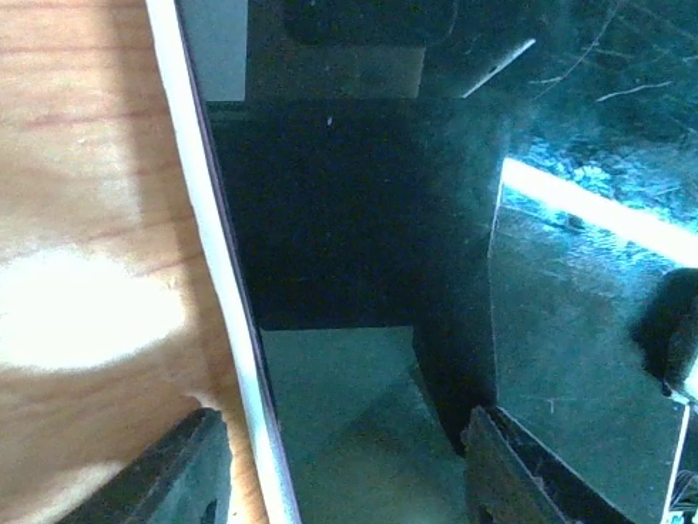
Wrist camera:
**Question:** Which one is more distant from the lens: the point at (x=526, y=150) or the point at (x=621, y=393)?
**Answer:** point at (x=621, y=393)

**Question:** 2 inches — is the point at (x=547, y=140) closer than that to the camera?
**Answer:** No.

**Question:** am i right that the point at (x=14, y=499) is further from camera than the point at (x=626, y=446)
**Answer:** No.

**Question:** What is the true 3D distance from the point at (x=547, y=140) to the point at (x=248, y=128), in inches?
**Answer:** 1.7

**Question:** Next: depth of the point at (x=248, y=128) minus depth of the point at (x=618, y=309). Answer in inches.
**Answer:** -0.9

